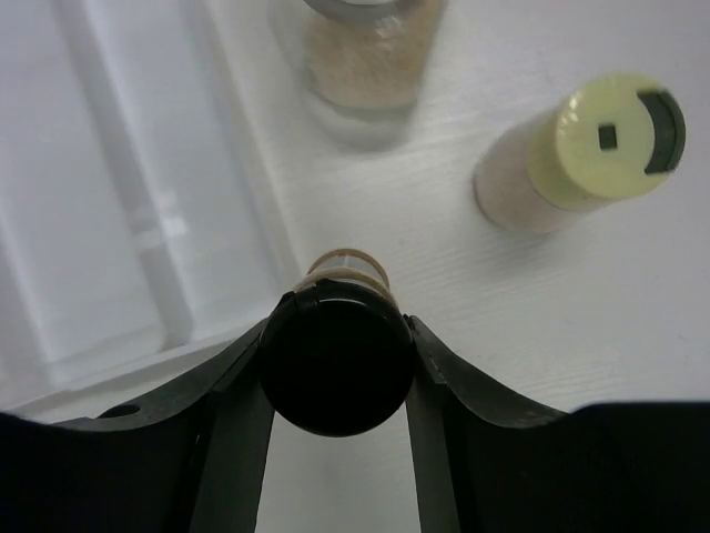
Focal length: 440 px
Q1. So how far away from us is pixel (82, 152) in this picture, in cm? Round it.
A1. 27 centimeters

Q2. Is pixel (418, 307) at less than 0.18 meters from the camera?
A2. no

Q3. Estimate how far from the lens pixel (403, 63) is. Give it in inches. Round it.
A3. 8 inches

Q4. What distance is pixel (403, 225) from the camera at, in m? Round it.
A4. 0.27 meters

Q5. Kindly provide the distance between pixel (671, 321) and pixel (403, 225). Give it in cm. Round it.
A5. 17 centimeters

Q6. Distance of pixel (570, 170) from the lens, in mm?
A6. 159 millimeters

